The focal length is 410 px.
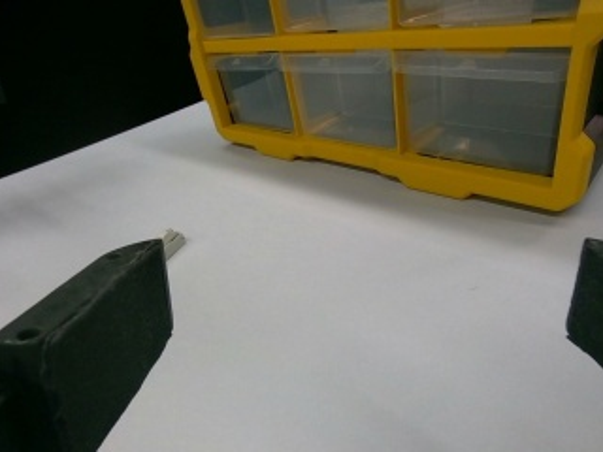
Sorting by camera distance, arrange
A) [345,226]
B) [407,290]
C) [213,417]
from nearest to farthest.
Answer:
[213,417], [407,290], [345,226]

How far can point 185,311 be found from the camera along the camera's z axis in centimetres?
26.1

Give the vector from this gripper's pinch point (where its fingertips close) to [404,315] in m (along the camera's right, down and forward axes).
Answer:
(0.039, 0.042, 0.107)

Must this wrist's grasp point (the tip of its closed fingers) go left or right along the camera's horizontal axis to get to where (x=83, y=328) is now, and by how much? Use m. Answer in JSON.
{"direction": "left", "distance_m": 0.051}

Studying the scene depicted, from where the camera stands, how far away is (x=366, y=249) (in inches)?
10.84

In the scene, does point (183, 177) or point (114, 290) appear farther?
point (183, 177)

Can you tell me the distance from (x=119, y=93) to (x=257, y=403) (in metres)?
1.097

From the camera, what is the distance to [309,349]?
21.3 centimetres

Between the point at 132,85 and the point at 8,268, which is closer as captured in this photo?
the point at 8,268

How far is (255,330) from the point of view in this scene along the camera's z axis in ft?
0.767

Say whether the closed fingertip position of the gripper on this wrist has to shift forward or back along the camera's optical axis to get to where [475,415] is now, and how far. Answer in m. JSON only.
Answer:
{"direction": "forward", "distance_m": 0.052}

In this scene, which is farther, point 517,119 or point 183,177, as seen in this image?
point 183,177

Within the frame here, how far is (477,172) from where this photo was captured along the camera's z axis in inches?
11.17

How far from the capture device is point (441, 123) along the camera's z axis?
0.978ft

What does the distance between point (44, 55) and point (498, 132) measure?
1.047 meters

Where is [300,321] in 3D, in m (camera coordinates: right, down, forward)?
(0.000, 0.054, 0.232)

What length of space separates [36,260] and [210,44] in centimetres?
26.5

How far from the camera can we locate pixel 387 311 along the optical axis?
0.731 ft

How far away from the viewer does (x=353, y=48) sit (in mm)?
313

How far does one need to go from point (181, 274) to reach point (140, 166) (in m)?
0.258

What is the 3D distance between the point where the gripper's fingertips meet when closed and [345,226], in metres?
0.192

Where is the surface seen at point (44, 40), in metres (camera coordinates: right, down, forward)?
(-0.577, -0.419, 0.961)

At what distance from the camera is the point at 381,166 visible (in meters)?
0.344

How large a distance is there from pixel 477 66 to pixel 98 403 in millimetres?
261

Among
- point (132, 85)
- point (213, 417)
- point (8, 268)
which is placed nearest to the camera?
point (213, 417)

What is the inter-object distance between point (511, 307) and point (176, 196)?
318 millimetres

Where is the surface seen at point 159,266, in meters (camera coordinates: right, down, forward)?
(-0.031, 0.009, 0.091)
